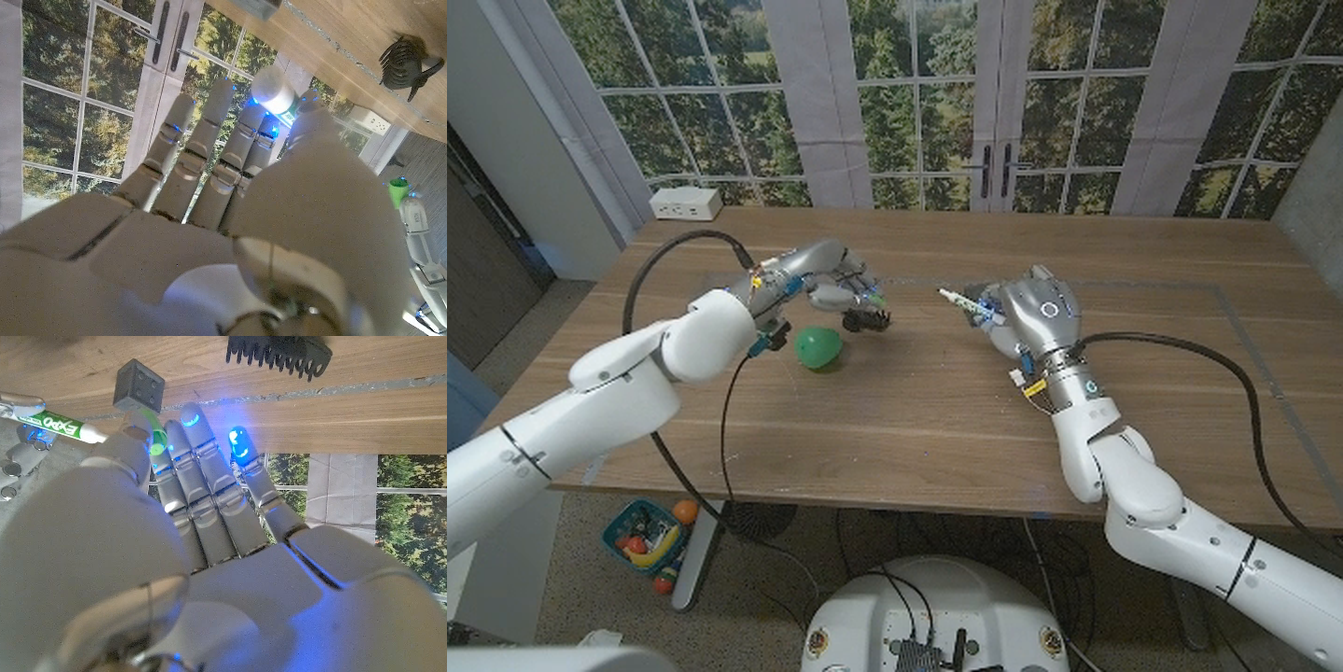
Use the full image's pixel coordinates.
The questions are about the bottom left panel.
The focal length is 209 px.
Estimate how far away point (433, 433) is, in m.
0.37
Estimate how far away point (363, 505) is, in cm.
48.6
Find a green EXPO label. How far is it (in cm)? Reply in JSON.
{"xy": [66, 430], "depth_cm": 21.2}
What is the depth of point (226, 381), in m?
0.31
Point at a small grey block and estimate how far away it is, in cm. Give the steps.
Pixel: (140, 387)
Edges: (116, 383), (164, 389)
Size in the image = √((164 - 116)² + (389 - 383)²) = 48 px
True size ≈ 7.1 cm
Depth = focal length × true size / size in the image = 209 × 7.1 / 48 = 30.9 cm
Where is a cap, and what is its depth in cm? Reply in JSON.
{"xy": [159, 436], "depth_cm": 12.2}
